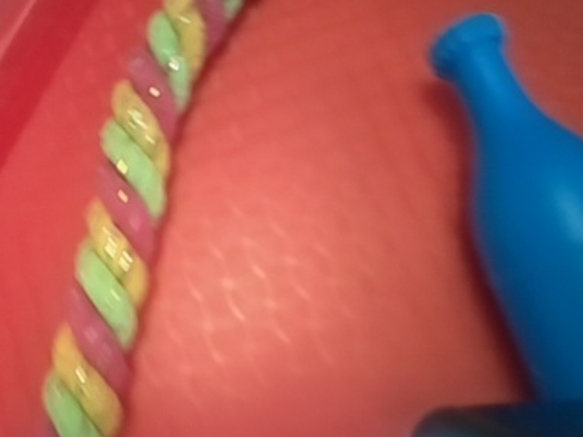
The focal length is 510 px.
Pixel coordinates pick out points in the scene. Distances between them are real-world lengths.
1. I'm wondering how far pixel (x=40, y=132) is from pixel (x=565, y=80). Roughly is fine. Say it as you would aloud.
One hundred forty millimetres.
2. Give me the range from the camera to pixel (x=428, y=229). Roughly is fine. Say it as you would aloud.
One hundred twenty-nine millimetres.
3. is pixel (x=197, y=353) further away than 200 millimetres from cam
No.
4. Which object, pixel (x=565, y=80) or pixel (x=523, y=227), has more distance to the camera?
Pixel (x=565, y=80).
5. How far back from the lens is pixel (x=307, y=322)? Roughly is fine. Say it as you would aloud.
One hundred twenty-two millimetres.
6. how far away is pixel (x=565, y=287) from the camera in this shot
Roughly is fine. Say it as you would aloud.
One hundred two millimetres.
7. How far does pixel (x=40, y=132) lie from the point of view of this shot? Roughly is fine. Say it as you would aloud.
One hundred thirty-four millimetres.
